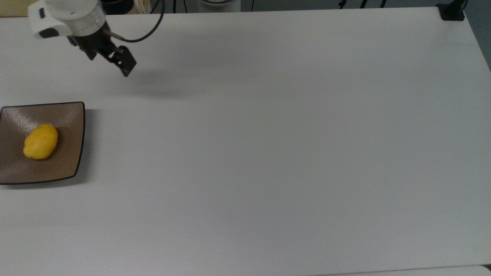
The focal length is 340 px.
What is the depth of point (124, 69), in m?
0.765
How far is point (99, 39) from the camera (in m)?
0.659
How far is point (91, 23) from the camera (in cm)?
60.7
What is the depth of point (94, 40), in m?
0.653
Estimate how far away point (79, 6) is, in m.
0.567
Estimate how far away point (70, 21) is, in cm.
58.3
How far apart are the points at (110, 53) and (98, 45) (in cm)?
4.0
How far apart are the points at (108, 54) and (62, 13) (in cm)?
15.5
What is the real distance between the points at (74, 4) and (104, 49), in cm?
14.9
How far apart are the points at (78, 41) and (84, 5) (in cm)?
10.6
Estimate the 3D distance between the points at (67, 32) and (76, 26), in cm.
2.3
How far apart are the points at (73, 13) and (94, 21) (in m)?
0.043
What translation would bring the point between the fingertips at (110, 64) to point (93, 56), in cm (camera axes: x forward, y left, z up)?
-0.2, 4.0, 1.9
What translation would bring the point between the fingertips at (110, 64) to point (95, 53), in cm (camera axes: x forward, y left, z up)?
0.0, 3.6, 2.8
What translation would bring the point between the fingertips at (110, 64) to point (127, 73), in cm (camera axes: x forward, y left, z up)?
-2.3, -4.7, -2.4
